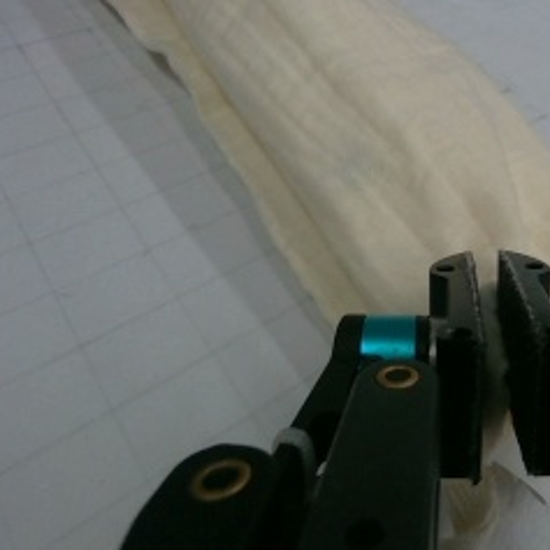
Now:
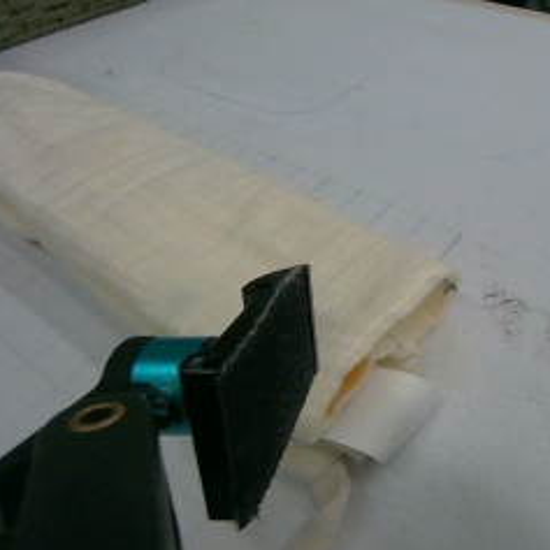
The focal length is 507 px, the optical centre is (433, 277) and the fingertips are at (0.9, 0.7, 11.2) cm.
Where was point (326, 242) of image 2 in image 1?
[514, 170]
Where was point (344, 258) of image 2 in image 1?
[536, 199]
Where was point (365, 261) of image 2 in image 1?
out of view
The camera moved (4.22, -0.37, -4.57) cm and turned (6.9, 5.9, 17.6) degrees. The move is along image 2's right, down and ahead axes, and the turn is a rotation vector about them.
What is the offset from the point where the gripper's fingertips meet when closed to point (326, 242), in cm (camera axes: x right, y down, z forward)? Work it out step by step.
Same point in image 1: (514, 170)
Lens distortion: small
Corrected for the turn = (514, 170) rotated by (-6.9, -5.9, -17.6) degrees = (435, 221)
Shift in x = 435 − 326 = 109 px
Pixels from centre = 435 − 433 = 2 px
Depth = (focal length × move right − pixels from centre × move ahead) ÷ shift = (507 × 4.22 − 2 × (-4.57)) ÷ 109 = (2139.54 − (-9.14)) ÷ 109 = 2148.68 ÷ 109 = 19.7 cm
Right of the camera = (x − centre x) × depth ÷ focal length = (326 − 433) × 19.7 ÷ 507 = -4.2 cm
Down from the camera = (y − centre y) × depth ÷ focal length = (242 − 277) × 19.7 ÷ 507 = -1.4 cm
From the fingertips = (right, down, depth) − fingertips = (-4.2, -1.4, 19.7) − (0.9, 0.7, 11.2) = (-5.1, -2.1, 8.5) cm
Between the fingers? no
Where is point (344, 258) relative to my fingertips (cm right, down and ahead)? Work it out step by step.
Same point in image 1: (536, 199)
Lens distortion: small
Corrected for the turn = (536, 199) rotated by (-6.9, -5.9, -17.6) degrees = (464, 242)
Shift in x = 464 − 344 = 120 px
Pixels from centre = 464 − 433 = 31 px
Depth = (focal length × move right − pixels from centre × move ahead) ÷ shift = (507 × 4.22 − 31 × (-4.57)) ÷ 120 = (2139.54 − (-141.67)) ÷ 120 = 2281.21 ÷ 120 = 19.0 cm
Right of the camera = (x − centre x) × depth ÷ focal length = (344 − 433) × 19.0 ÷ 507 = -3.3 cm
Down from the camera = (y − centre y) × depth ÷ focal length = (258 − 277) × 19.0 ÷ 507 = -0.7 cm
From the fingertips = (right, down, depth) − fingertips = (-3.3, -0.7, 19.0) − (0.9, 0.7, 11.2) = (-4.2, -1.4, 7.8) cm
Between the fingers? no
